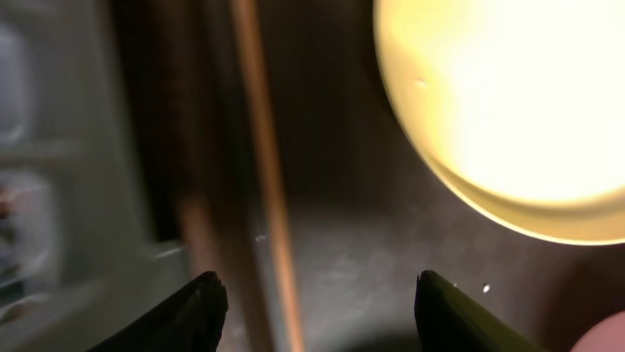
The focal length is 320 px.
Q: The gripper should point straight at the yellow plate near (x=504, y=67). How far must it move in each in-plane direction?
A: right: 90 millimeters, up: 53 millimeters
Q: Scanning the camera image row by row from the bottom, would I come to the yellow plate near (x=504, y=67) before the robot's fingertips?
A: no
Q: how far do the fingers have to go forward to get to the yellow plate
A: 86 millimeters
